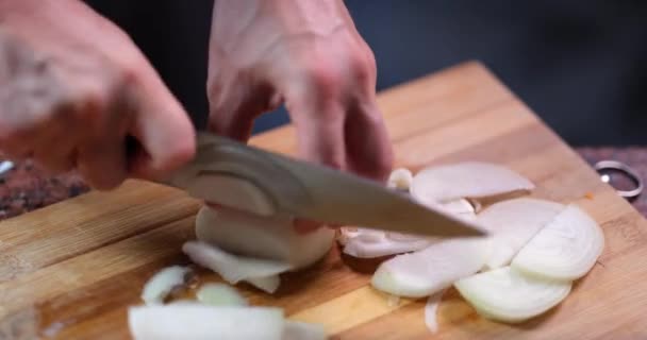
Q: Not the pixel distance, the real one: how far is the chef knife located at (305, 189) from the sliced onion located at (262, 236)? Give it in centimeters. Number only.
A: 7.0
Q: How far into the scene is the metal ring at edge located at (627, 172), counting from the camera? Give it in centimeters. Number only.
A: 89.8
Q: Report the longest visible dimension of the metal ring at edge located at (627, 172). Give it in centimeters. Number only.
A: 3.8
Q: Tell me the actual length of the sliced onion located at (262, 236). Give it in centimeters. Number only.
A: 8.4
